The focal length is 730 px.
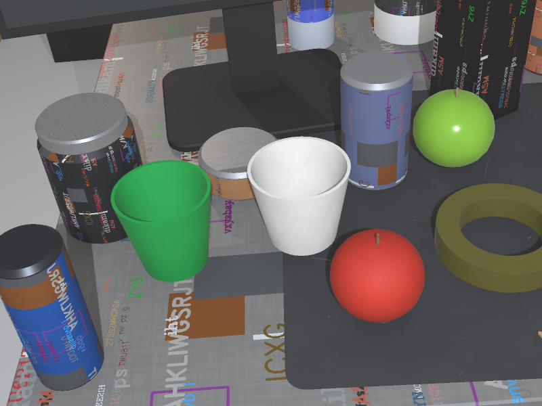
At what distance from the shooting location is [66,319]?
52.0 centimetres

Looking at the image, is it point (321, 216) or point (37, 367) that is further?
point (321, 216)

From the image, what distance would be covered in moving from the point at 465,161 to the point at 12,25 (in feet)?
1.570

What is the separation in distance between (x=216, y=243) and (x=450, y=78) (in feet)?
1.030

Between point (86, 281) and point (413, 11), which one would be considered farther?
point (413, 11)

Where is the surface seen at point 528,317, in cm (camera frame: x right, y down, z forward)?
(20.7, 9.2, 58.7)

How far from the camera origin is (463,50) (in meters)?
0.745

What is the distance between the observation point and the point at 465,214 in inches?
26.18

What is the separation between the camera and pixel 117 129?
0.629 m

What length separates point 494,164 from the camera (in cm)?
73.7

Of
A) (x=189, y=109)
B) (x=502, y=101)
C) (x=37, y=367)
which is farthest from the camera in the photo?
(x=189, y=109)

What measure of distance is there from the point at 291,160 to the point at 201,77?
26.5 centimetres

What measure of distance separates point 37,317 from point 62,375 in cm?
6.7

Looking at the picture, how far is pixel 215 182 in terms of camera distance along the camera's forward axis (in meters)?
0.713

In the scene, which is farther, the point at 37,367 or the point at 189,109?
the point at 189,109

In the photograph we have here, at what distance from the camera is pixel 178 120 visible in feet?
2.699

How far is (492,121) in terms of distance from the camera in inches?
27.76

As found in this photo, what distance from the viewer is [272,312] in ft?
2.008

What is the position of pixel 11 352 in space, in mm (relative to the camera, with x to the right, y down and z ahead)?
(-598, 346, 1684)

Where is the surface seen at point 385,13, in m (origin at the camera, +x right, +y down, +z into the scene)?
(0.144, -0.240, 0.921)

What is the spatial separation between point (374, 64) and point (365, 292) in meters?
0.226

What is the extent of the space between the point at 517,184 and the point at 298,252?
232 millimetres

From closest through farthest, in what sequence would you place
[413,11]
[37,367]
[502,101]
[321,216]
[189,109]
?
[37,367] < [321,216] < [502,101] < [189,109] < [413,11]
